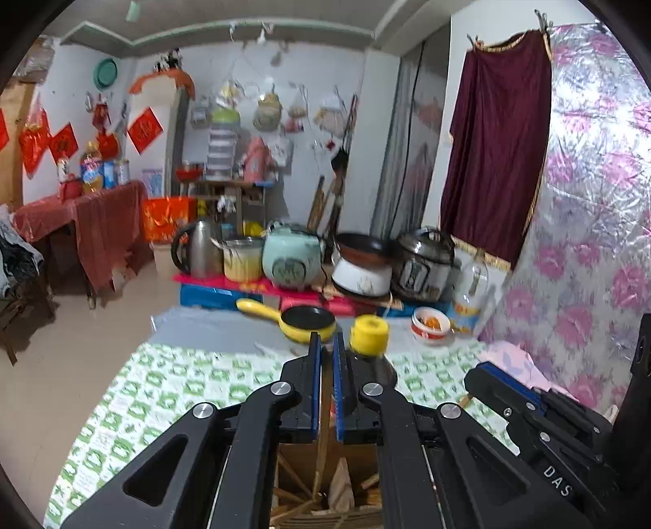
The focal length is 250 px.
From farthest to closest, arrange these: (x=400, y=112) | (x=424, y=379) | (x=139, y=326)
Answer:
(x=400, y=112) > (x=139, y=326) > (x=424, y=379)

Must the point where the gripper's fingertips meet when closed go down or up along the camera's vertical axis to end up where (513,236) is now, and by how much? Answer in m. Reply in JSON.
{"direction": "up", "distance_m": 0.156}

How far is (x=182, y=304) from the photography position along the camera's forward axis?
2.823 ft

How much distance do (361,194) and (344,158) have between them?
37.1 centimetres

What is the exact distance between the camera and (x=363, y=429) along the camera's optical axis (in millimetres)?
63

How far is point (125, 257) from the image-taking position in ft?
4.71

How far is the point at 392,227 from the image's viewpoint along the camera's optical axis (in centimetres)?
222.8

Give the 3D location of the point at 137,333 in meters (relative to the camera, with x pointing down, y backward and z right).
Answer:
(0.322, -1.100, -1.077)

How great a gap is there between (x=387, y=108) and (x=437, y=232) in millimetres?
1582

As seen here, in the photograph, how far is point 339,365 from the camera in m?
0.09

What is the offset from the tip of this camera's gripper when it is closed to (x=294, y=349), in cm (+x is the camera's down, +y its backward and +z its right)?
(14.2, -46.5, -8.0)

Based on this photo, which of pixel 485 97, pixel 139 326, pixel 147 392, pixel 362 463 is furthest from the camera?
pixel 139 326

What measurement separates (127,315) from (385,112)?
254.2cm

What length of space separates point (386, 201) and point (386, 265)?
4.785ft

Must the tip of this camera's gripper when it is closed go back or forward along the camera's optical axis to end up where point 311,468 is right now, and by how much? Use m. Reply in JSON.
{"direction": "forward", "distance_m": 0.070}

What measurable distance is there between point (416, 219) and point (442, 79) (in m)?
1.55

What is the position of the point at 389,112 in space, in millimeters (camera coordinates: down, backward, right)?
(-1456, -1825, 551)

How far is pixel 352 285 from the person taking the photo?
0.87m

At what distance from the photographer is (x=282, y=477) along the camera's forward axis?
0.19 meters

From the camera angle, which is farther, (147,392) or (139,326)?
(139,326)

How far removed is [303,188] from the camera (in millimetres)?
2259

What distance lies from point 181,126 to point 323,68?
143.8 centimetres

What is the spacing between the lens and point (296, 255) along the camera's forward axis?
32.95 inches

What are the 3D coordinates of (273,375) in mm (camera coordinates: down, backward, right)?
(205, -487, -112)

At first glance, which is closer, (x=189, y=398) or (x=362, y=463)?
(x=362, y=463)

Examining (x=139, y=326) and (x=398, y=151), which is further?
(x=398, y=151)

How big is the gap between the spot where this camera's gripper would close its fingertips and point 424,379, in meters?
0.50
